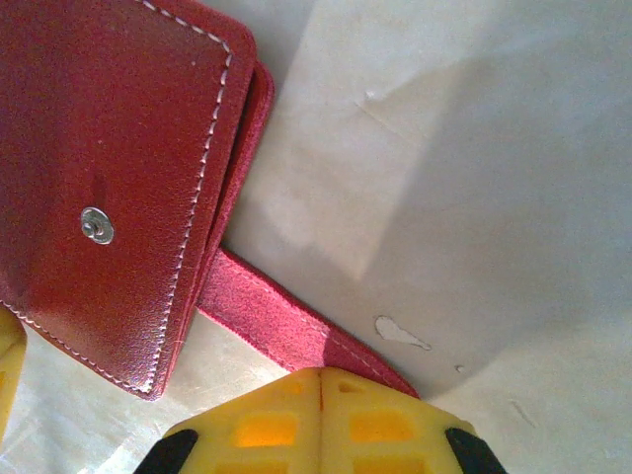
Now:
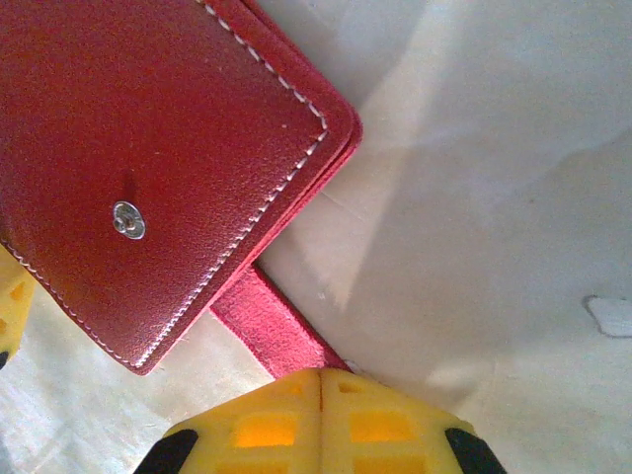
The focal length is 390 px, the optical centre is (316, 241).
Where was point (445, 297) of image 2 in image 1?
[511, 239]
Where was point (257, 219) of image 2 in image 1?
moved
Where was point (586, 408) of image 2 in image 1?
out of view
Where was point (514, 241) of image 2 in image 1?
[605, 168]
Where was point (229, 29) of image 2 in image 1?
out of view
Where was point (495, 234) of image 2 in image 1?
[581, 161]
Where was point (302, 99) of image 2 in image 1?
moved
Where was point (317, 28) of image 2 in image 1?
out of view
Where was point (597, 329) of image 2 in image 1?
out of view
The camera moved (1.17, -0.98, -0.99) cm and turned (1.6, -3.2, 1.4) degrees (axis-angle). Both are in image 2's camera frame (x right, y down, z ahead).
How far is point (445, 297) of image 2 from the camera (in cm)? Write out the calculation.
In image 1: (511, 239)
Lens distortion: small
Corrected for the turn = (511, 239) rotated by (-1.6, 3.2, -1.4) degrees = (539, 245)
Parallax in x = 539 - 445 = 94 px
Pixels from centre = 539 - 316 = 223 px
Depth = (focal length * move right - pixels from centre * move ahead) / parallax = (390 * 1.17 - 223 * (-0.99)) / 94 = (456.3 - (-220.77)) / 94 = 677.07 / 94 = 7.2 cm
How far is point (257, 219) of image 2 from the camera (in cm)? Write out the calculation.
In image 1: it moved, so can't triangulate
Depth ~ 7.1 cm
